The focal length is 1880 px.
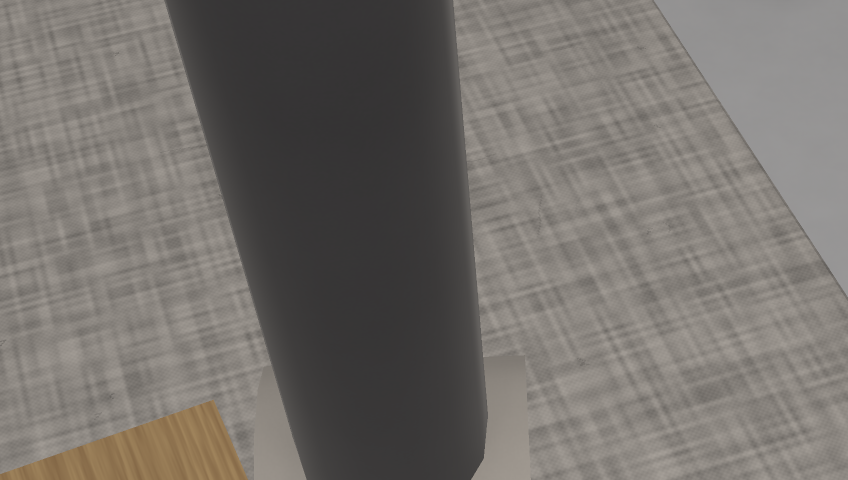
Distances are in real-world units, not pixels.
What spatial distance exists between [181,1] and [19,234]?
0.512 metres

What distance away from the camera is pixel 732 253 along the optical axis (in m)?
0.770

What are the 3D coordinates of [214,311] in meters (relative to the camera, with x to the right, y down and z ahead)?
(-0.085, 0.029, 0.767)

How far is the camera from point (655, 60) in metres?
0.858

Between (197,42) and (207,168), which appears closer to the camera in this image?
(197,42)

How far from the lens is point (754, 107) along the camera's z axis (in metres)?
2.204

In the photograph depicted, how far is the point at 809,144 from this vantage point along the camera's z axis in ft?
7.065

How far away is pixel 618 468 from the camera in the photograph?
0.698 meters

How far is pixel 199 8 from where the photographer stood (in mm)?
309

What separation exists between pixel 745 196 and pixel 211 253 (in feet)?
0.741

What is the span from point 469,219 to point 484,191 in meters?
0.401

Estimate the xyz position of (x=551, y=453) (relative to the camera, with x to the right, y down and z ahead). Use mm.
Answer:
(48, 80, 705)

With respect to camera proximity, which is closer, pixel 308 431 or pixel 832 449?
pixel 308 431

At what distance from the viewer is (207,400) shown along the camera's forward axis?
73.4 centimetres

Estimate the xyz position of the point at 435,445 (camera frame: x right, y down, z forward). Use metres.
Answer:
(0.003, 0.049, 0.454)

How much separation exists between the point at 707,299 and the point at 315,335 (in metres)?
0.379

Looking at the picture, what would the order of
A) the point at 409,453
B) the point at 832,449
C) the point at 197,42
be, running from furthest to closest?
the point at 832,449, the point at 409,453, the point at 197,42

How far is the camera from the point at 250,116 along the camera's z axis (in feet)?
1.088

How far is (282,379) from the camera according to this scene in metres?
0.436

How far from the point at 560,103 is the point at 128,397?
239mm

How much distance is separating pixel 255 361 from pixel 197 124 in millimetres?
147

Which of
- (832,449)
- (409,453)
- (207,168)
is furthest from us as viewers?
(207,168)

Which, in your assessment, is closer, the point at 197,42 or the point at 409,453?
the point at 197,42
